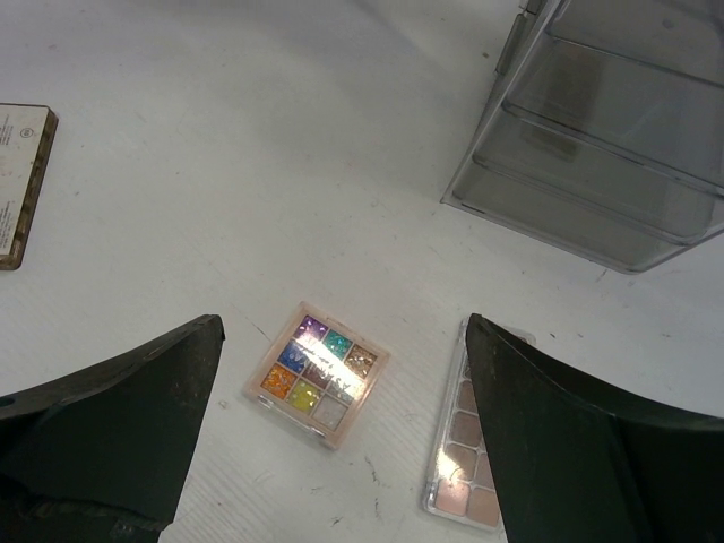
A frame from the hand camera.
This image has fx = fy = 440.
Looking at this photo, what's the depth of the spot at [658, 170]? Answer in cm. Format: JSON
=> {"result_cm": 24.9}
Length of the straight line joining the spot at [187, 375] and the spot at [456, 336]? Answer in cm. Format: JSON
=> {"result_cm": 22.5}
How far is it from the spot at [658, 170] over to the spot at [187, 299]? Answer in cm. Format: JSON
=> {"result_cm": 30.3}
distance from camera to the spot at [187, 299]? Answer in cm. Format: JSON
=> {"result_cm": 30.3}
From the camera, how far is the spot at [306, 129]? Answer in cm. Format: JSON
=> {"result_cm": 36.1}
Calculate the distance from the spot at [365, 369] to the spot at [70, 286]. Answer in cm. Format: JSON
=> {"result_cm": 20.7}
